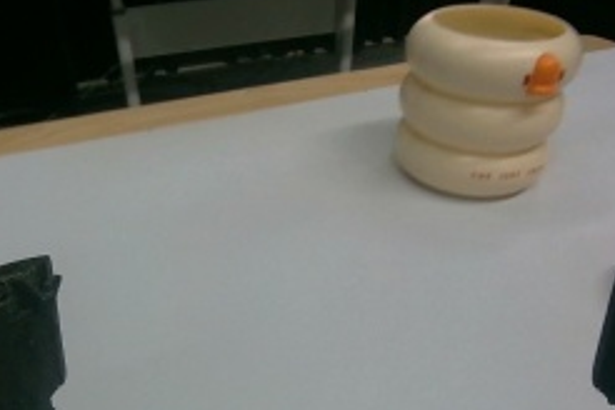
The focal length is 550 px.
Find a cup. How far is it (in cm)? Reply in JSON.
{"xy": [488, 101], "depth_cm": 31.2}
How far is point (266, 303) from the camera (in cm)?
27.9
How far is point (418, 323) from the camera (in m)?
0.268
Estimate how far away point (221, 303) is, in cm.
27.9
